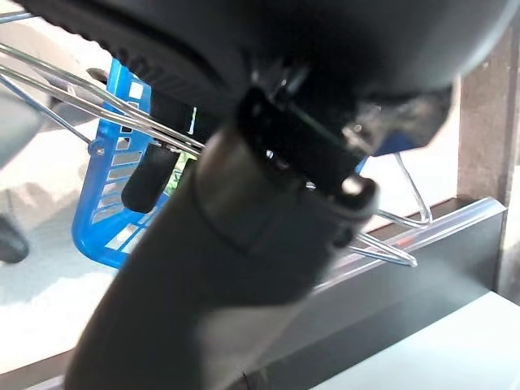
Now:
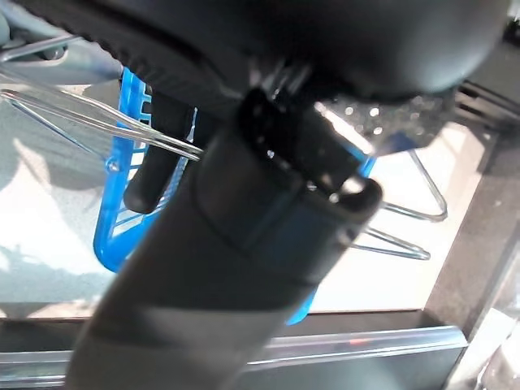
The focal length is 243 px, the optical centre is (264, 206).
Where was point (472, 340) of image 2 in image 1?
[509, 203]
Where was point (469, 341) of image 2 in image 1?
[506, 205]
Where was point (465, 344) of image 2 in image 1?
[503, 209]
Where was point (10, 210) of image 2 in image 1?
hidden
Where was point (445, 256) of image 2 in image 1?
[457, 138]
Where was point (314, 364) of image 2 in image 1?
[364, 272]
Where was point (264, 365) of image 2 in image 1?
[321, 286]
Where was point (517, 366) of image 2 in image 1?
out of view
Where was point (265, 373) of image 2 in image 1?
[325, 292]
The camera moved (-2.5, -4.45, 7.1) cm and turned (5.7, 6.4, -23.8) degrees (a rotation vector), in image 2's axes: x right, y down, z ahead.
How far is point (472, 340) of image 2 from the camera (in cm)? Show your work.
Same point in image 1: (509, 203)
Lens distortion: small
Without the rotation = (509, 203) rotated by (-5.7, -6.4, 23.8) degrees = (443, 313)
Disparity in x = 443 - 472 = -29 px
Pixels from centre = 443 - 264 = 179 px
Depth = (focal length * move right - pixels from centre * move ahead) / disparity = (243 * (-2.5) - 179 * 7.1) / (-29) = (-607.5 - 1270.9) / (-29) = -1878.4 / (-29) = 64.8 cm
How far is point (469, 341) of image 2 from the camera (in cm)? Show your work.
Same point in image 1: (506, 205)
Lens distortion: small
Without the rotation = (506, 205) rotated by (-5.7, -6.4, 23.8) degrees = (440, 313)
Disparity in x = 440 - 469 = -29 px
Pixels from centre = 440 - 264 = 176 px
Depth = (focal length * move right - pixels from centre * move ahead) / disparity = (243 * (-2.5) - 176 * 7.1) / (-29) = (-607.5 - 1249.6) / (-29) = -1857.1 / (-29) = 64.0 cm
